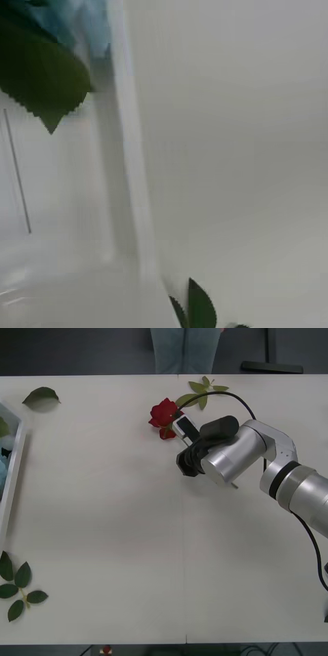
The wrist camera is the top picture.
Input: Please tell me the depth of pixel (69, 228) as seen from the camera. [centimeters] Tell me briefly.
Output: The depth of pixel (69, 228) is 26.1 cm.
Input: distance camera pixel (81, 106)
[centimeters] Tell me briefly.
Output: The estimated depth of pixel (81, 106) from the camera is 25.8 cm.
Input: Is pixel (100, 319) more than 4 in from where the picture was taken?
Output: yep
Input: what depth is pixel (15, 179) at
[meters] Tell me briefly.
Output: From the lens, pixel (15, 179) is about 0.241 m away.
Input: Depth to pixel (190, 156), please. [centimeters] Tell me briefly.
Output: The distance from the camera to pixel (190, 156) is 31.4 cm.
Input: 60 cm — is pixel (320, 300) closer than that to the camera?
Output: yep
